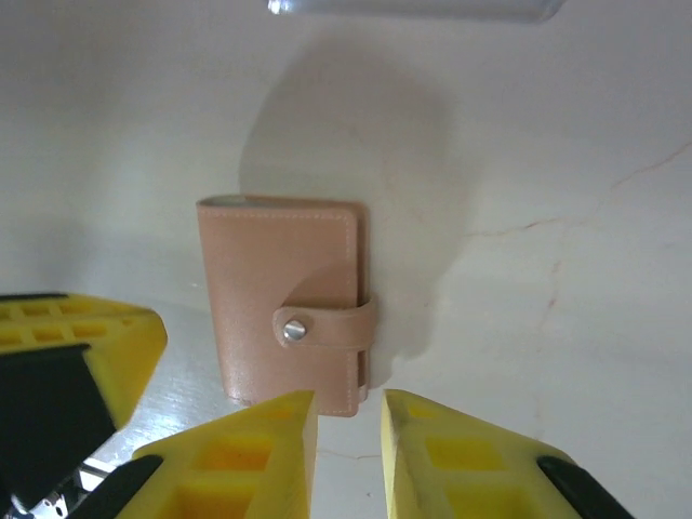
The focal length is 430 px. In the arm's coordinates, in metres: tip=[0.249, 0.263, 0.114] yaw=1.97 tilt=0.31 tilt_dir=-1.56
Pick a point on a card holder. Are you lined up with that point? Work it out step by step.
Card holder: at (294, 308)
Where the gripper would land: (415, 260)
Error right in the picture ≈ -0.047 m
Error up in the picture ≈ -0.019 m
Picture right, in the arm's axes = (cos(yaw), sin(yaw)) = (cos(1.97), sin(1.97)) = (-0.389, 0.921)
Picture up, in the arm's axes = (-sin(yaw), cos(yaw)) = (-0.921, -0.389)
Move = error right × picture right + error up × picture up = -0.047 × (-0.389, 0.921) + (-0.019) × (-0.921, -0.389) = (0.036, -0.036) m
Goal = tip + move = (0.249, 0.263) + (0.036, -0.036) = (0.285, 0.227) m
Distance to move = √(0.036² + (-0.036)²) = 0.051 m
Lined up (within 0.02 m)? 0.051 ≥ 0.02, so no
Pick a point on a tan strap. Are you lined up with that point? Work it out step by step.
Tan strap: at (347, 329)
Where the gripper would land: (415, 260)
Error right in the picture ≈ -0.024 m
Error up in the picture ≈ -0.027 m
Picture right, in the arm's axes = (cos(yaw), sin(yaw)) = (cos(1.97), sin(1.97)) = (-0.389, 0.921)
Picture up, in the arm's axes = (-sin(yaw), cos(yaw)) = (-0.921, -0.389)
Move = error right × picture right + error up × picture up = -0.024 × (-0.389, 0.921) + (-0.027) × (-0.921, -0.389) = (0.034, -0.012) m
Goal = tip + move = (0.249, 0.263) + (0.034, -0.012) = (0.283, 0.251) m
Distance to move = √(0.034² + (-0.012)²) = 0.036 m
Lined up (within 0.02 m)? 0.036 ≥ 0.02, so no
